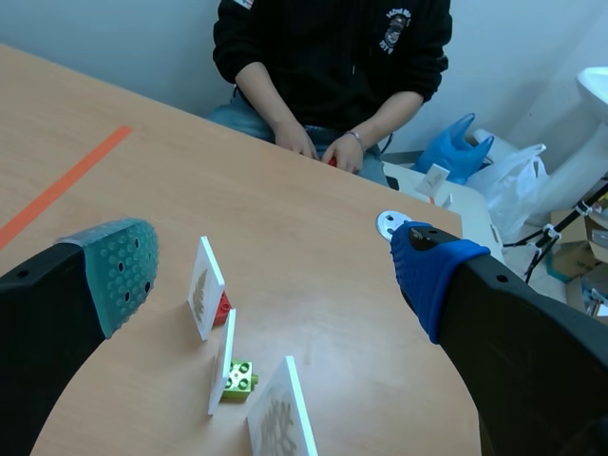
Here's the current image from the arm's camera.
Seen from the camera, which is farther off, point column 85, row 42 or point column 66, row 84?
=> Point column 85, row 42
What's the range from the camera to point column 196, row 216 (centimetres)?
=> 52.8 cm
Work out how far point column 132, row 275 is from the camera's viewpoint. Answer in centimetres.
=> 11.1 cm
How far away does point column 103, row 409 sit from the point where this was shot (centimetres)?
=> 34.2 cm
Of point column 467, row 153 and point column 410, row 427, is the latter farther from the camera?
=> No
